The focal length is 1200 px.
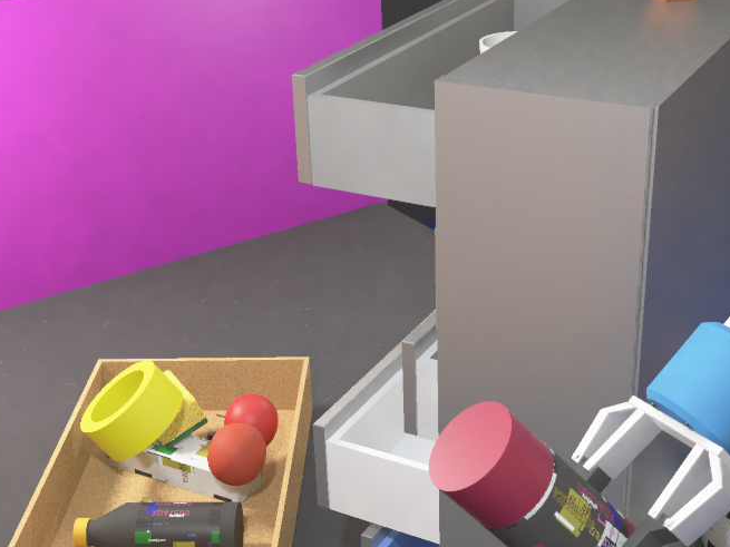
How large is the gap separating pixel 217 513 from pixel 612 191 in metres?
0.586

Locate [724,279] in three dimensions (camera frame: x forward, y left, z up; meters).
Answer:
(1.086, -0.327, -0.005)

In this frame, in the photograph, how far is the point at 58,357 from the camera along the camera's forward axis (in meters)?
1.641

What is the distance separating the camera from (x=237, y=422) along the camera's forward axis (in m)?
1.328

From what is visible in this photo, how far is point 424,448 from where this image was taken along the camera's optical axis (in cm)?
119.2

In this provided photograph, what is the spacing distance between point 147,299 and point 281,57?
43.5cm

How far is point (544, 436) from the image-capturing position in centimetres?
92.8

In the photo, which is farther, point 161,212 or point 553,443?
point 161,212

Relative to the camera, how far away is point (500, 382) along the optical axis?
928 millimetres

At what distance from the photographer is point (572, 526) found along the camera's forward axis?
2.248 ft

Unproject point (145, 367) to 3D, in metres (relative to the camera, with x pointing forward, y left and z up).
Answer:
(1.325, 0.242, -0.103)

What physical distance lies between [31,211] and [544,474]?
4.064 feet

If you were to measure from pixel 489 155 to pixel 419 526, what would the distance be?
37.7 cm

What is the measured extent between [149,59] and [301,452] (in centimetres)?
70.0

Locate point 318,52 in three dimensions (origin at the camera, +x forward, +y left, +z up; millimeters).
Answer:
(1920, 75, 353)

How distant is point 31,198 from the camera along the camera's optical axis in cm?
174.0

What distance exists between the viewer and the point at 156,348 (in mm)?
1653

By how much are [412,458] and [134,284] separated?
78.8 cm

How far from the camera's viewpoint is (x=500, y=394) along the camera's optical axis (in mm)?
933
